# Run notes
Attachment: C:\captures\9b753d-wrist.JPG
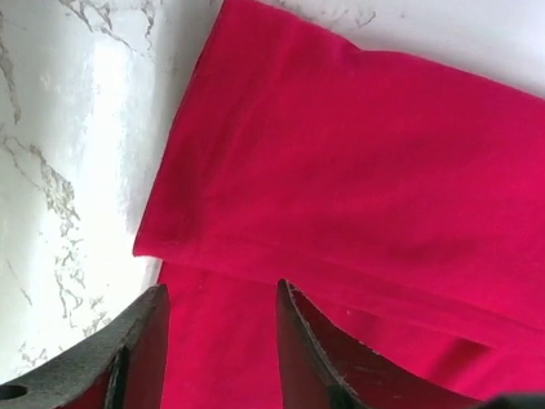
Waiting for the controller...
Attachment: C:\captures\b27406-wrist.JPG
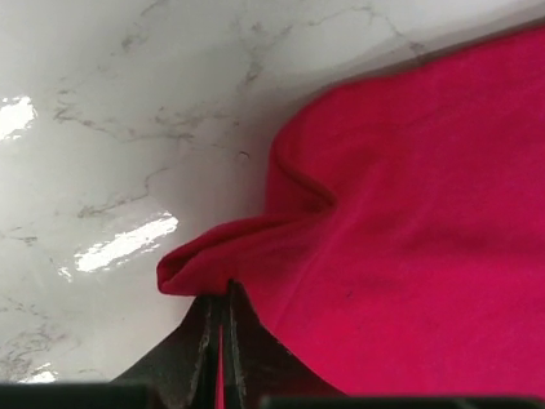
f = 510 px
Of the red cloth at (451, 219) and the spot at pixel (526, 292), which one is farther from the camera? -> spot at pixel (526, 292)
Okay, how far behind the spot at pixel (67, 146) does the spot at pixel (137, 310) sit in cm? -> 4.4
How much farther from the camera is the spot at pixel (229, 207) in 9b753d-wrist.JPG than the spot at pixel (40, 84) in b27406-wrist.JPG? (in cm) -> 6.1
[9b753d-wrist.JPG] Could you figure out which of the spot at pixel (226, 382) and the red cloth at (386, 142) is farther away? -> spot at pixel (226, 382)
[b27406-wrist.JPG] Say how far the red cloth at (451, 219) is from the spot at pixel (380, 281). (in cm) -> 3.5
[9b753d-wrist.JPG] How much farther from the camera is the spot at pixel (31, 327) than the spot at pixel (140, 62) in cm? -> 3.2
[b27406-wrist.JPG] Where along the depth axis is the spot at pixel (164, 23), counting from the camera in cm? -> 11.9
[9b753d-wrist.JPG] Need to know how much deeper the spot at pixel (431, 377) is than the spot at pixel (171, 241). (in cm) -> 4.6
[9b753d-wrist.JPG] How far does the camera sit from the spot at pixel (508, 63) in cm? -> 18.1
